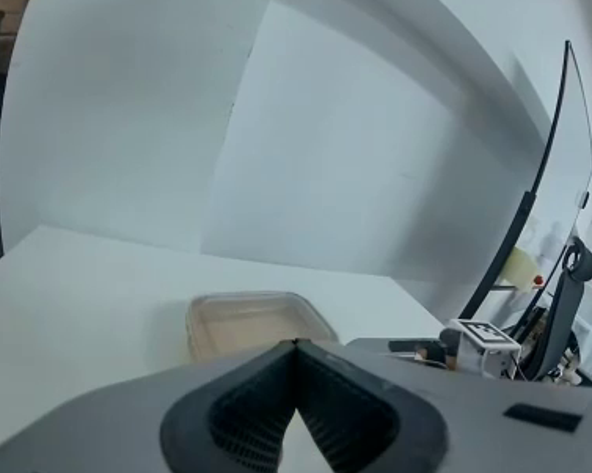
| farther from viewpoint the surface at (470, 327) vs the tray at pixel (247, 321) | the tray at pixel (247, 321) |
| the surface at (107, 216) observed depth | 336 millimeters |
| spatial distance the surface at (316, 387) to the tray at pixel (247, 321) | 229 millimeters |
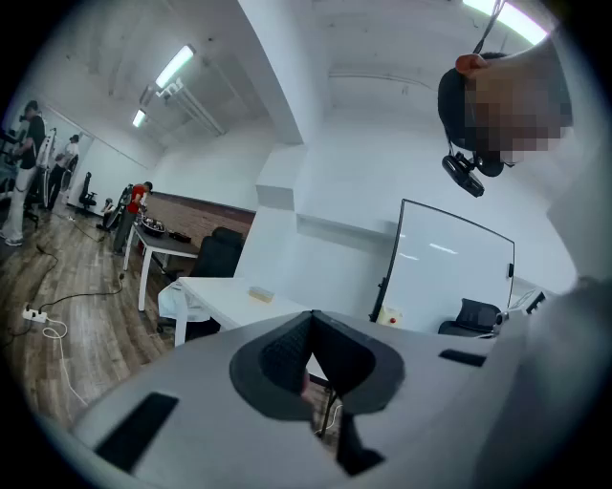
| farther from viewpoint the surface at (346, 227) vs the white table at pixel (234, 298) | the surface at (346, 227) |
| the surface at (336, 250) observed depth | 1261 millimeters |
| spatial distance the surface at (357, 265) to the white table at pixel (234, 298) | 955 millimeters |
